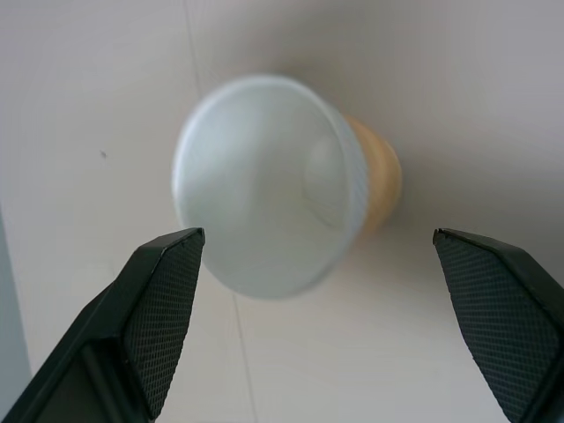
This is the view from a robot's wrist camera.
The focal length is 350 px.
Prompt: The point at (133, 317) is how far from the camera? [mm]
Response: 61 mm

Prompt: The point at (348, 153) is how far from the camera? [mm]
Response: 111 mm

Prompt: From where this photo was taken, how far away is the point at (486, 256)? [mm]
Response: 78 mm

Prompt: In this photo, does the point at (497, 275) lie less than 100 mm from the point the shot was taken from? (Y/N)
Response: Y

